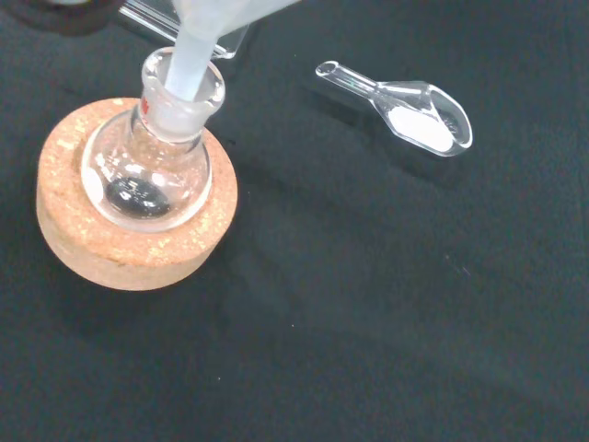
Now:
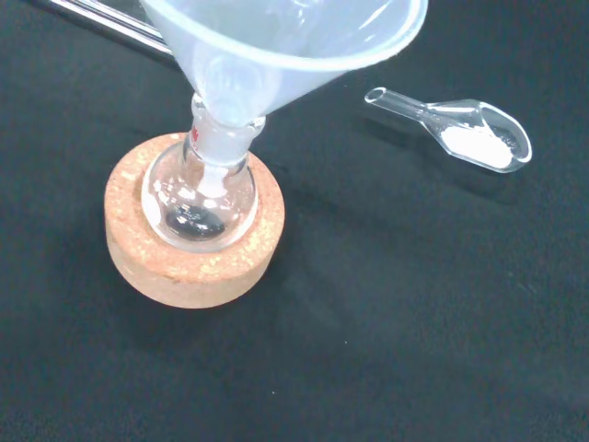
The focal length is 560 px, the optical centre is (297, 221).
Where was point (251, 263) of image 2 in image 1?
[203, 246]
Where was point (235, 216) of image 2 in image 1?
[185, 194]
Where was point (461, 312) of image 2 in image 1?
[402, 295]
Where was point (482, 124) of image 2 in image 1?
[430, 107]
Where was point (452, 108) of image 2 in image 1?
[402, 88]
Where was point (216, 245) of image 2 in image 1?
[164, 225]
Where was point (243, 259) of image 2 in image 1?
[194, 241]
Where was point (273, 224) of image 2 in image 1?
[226, 204]
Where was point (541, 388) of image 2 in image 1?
[471, 368]
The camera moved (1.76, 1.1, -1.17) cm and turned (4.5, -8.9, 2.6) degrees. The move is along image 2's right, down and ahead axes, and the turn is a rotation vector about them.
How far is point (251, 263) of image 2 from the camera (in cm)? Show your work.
In image 1: (203, 246)
Lens distortion: small
Without the rotation = (203, 246) rotated by (-4.5, 8.9, -2.6) degrees = (293, 292)
Shift in x = 293 - 251 = 42 px
Pixels from centre = 293 - 297 = -4 px
Depth = (focal length * move right - pixels from centre * move ahead) / shift = (560 * 1.76 - (-4) * (-1.17)) / 42 = (985.6 - 4.68) / 42 = 980.92 / 42 = 23.4 cm
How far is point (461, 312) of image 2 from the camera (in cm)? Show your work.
In image 1: (402, 295)
Lens distortion: small
Without the rotation = (402, 295) rotated by (-4.5, 8.9, -2.6) degrees = (502, 337)
Shift in x = 502 - 461 = 41 px
Pixels from centre = 502 - 297 = 205 px
Depth = (focal length * move right - pixels from centre * move ahead) / shift = (560 * 1.76 - 205 * (-1.17)) / 41 = (985.6 - (-239.85)) / 41 = 1225.45 / 41 = 29.9 cm
